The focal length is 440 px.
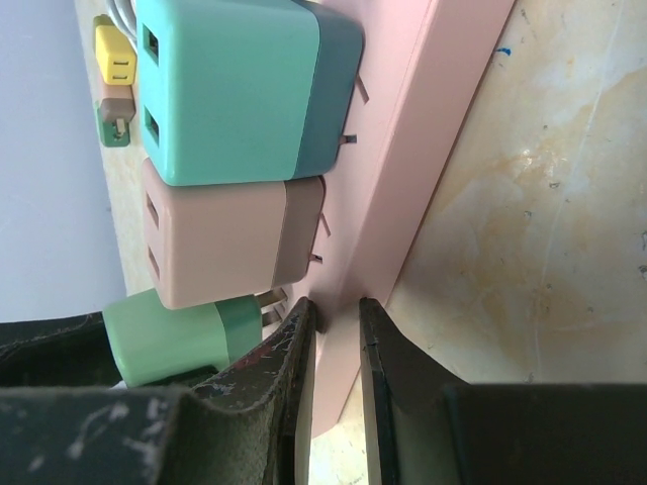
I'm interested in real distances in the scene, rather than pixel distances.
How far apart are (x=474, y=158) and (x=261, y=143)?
0.057 metres

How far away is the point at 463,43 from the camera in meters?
0.099

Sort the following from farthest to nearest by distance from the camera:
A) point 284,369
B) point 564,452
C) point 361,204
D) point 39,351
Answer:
point 39,351 → point 361,204 → point 284,369 → point 564,452

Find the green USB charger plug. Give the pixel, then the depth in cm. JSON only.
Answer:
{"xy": [178, 338], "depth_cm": 14.1}

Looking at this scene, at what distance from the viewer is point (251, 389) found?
2.93 inches

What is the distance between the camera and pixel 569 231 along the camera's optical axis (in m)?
0.097

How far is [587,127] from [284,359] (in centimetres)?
8.1

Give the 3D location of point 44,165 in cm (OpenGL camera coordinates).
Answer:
(-42.5, 11.8, -69.5)

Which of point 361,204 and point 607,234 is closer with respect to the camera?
point 607,234

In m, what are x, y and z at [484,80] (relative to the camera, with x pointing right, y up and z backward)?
(0.042, 0.042, -0.110)

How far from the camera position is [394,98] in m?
0.103

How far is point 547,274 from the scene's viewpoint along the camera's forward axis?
0.104m

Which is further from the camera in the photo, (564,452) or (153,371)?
(153,371)

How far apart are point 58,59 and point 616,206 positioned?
80.5cm

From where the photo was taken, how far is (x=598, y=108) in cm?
8.7

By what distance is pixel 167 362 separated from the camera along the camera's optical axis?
14.1 centimetres

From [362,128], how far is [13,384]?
0.135 metres

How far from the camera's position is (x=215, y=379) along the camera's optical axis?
0.083m
